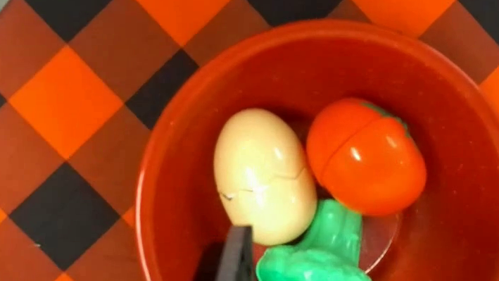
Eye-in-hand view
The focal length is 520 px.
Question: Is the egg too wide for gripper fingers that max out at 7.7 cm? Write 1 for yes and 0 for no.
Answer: 0

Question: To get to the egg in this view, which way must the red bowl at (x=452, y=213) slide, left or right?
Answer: left

